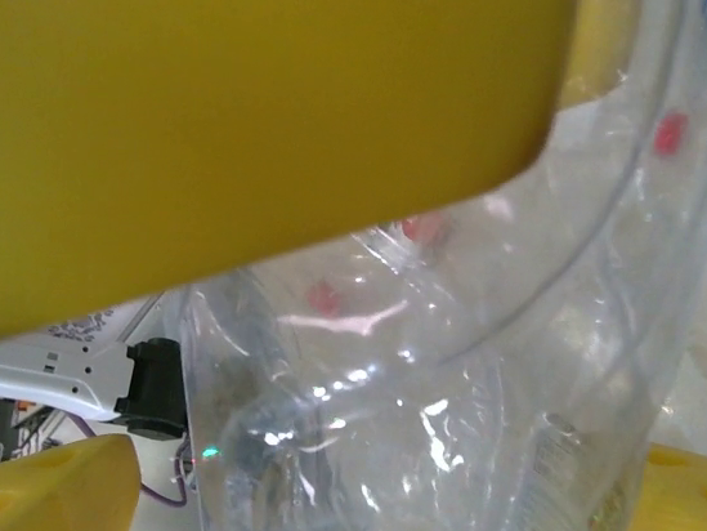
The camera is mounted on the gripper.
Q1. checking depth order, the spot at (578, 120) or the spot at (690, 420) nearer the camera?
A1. The spot at (690, 420)

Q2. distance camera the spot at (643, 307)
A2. About 32.7 cm

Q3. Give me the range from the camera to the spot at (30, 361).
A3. About 40.4 cm

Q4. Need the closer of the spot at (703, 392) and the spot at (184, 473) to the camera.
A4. The spot at (703, 392)

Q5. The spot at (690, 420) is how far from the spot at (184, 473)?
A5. About 51.5 cm

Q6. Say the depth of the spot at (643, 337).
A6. About 32.3 cm

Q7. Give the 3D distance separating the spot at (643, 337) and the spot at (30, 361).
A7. About 45.5 cm

